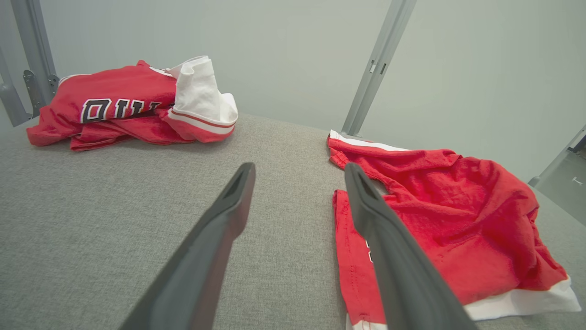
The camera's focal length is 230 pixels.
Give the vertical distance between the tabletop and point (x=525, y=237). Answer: 61 millimetres.
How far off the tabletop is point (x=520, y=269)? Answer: 34 millimetres.
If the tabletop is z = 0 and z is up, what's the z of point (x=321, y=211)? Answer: 0 millimetres.
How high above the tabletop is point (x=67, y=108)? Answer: 46 millimetres.
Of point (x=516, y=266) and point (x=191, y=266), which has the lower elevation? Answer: Point (x=516, y=266).
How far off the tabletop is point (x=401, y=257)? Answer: 144 millimetres.
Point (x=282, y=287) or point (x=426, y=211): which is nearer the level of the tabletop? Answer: Point (x=282, y=287).
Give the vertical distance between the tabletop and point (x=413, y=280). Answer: 145 millimetres.
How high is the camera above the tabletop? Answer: 196 millimetres.
